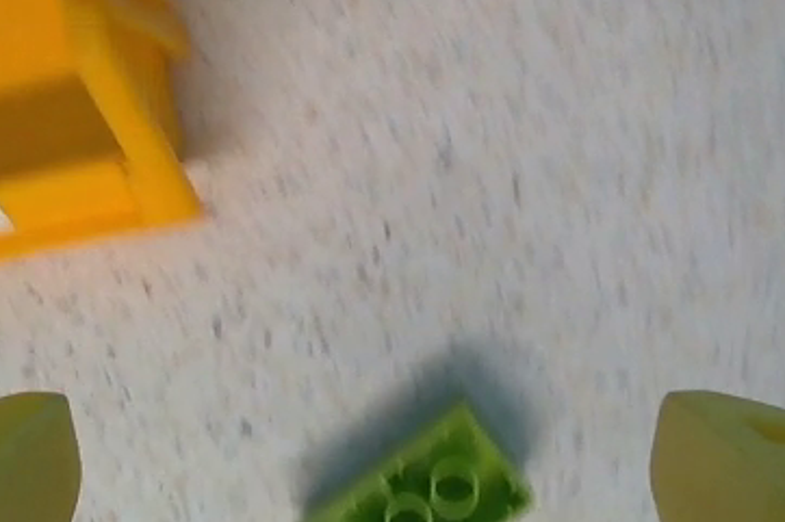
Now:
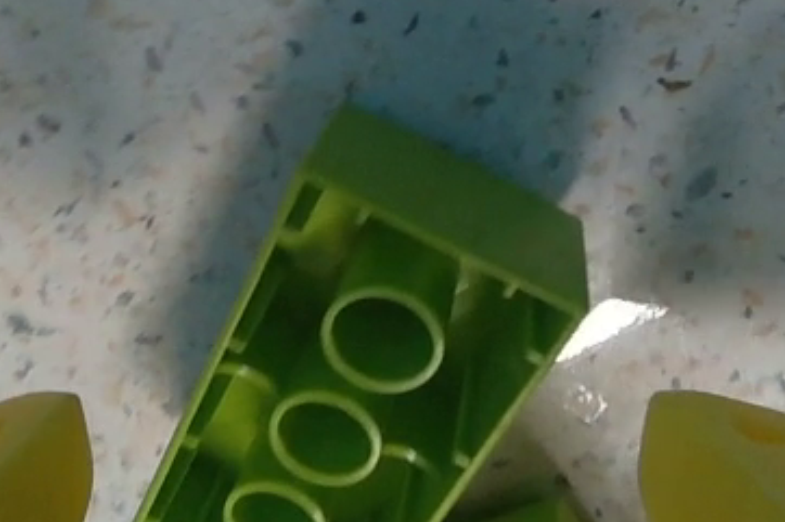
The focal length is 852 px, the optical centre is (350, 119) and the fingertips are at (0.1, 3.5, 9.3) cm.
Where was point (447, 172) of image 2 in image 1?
[493, 433]
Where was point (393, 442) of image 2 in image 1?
out of view
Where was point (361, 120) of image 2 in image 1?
[467, 402]
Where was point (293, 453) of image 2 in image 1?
out of view
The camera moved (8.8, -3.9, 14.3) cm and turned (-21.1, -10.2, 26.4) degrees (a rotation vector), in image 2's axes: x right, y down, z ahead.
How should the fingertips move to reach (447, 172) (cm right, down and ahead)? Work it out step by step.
Same point in image 1: (493, 433)
Lens distortion: small
Without the rotation = (493, 433) rotated by (21.1, 10.2, -26.4) degrees = (698, -7)
Disparity in x = 698 - 447 = 251 px
Pixels from centre = 698 - 350 = 348 px
Depth = (focal length * move right - pixels from centre * move ahead) / disparity = (852 * 8.8 - 348 * 14.3) / 251 = (7497.6 - 4976.4) / 251 = 2521.2 / 251 = 10.0 cm
Right of the camera = (x - centre x) * depth / focal length = (447 - 350) * 10.0 / 852 = 1.1 cm
Down from the camera = (y - centre y) * depth / focal length = (172 - 119) * 10.0 / 852 = 0.6 cm
From the fingertips = (right, down, depth) - fingertips = (1.1, 0.6, 10.0) - (0.1, 3.5, 9.3) = (1.0, -2.9, 0.7) cm
Would the fingertips close on that exact spot? no
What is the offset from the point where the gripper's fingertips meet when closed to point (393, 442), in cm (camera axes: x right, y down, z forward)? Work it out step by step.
Same point in image 1: out of view, so can't triangulate
Estimated depth ~ 9.8 cm
Right of the camera = (x - centre x) * depth / focal length = (393 - 350) * 9.8 / 852 = 0.5 cm
Down from the camera = (y - centre y) * depth / focal length = (442 - 119) * 9.8 / 852 = 3.7 cm
From the fingertips = (right, down, depth) - fingertips = (0.5, 3.7, 9.8) - (0.1, 3.5, 9.3) = (0.4, 0.2, 0.5) cm
Would the fingertips close on that exact spot? yes
